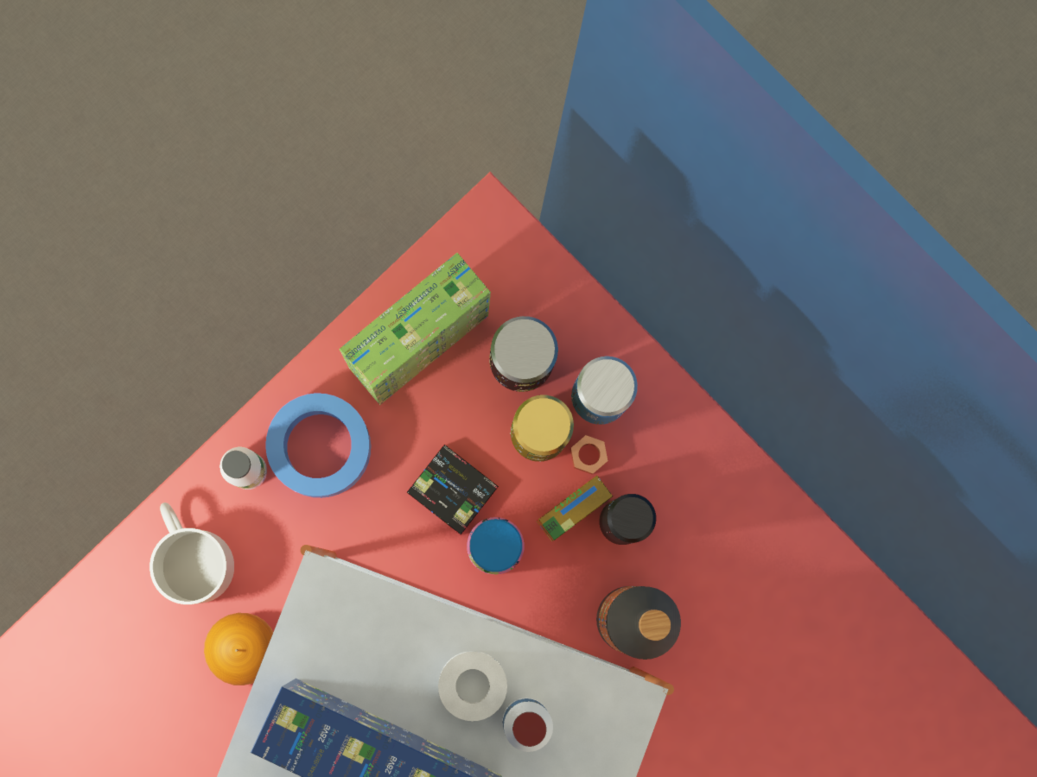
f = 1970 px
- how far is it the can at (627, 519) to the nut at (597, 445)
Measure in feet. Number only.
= 0.5
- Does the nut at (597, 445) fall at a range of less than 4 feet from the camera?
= No.
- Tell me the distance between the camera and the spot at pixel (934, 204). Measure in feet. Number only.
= 10.7
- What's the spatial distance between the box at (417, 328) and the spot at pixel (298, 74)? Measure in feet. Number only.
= 4.2
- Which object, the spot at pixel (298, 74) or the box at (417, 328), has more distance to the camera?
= spot at pixel (298, 74)
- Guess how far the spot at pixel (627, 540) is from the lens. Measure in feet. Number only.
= 7.0
